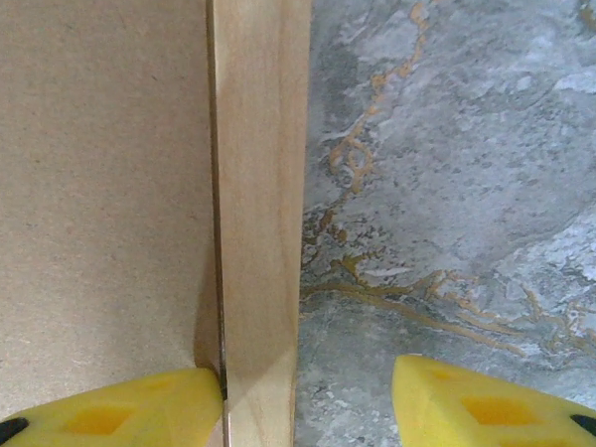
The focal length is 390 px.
Operator: How far into the scene is the point at column 138, row 145, counting from the camera?
1) 3.5 centimeters
2) 1.6 centimeters
3) 7.7 centimeters
Robot: 3
Operator: In this photo, does the rail at pixel column 259, row 189 lie less than 5.5 centimeters from the point the shot was taken from?
1) No
2) Yes
Robot: 1
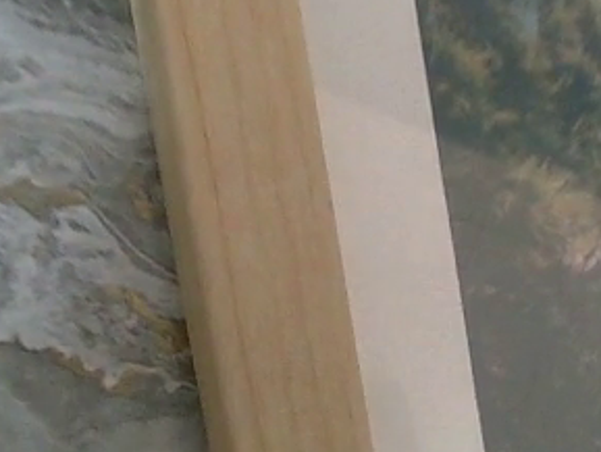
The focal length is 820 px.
Operator: How far into the scene is the wooden bar at pixel column 252, row 346, counting from the camera?
1) 70.0 centimeters
2) 21.1 centimeters
3) 38.4 centimeters
4) 11.6 centimeters
Robot: 4
Operator: In this photo, does the point at column 107, row 244 lie less than 7 centimeters from the point the shot was taken from?
1) Yes
2) No
Robot: 2
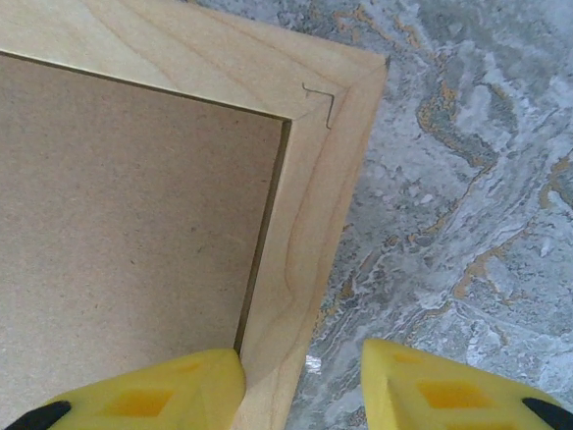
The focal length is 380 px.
Operator: How far into the scene is the backing board at pixel column 103, row 204, counting from the camera?
1) 4.3 centimeters
2) 2.1 centimeters
3) 8.8 centimeters
4) 18.1 centimeters
Robot: 3
Operator: In this photo, does the point at column 480, row 273 lie less than 5 centimeters from the point the shot was taken from?
1) Yes
2) No
Robot: 2
